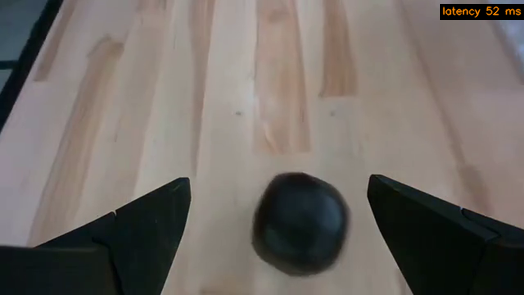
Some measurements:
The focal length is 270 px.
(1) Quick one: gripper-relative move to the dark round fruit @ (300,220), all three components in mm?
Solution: 10 mm to the right, 28 mm down, 19 mm forward
